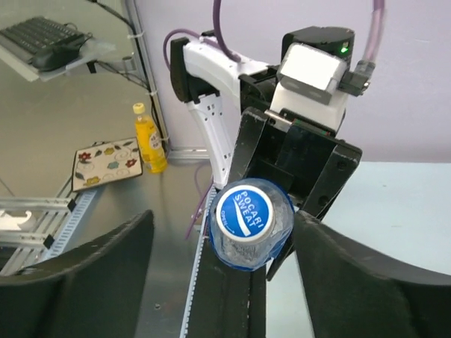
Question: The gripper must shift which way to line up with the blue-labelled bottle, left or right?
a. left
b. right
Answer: b. right

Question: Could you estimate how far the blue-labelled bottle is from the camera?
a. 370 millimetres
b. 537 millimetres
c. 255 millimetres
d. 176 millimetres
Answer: d. 176 millimetres

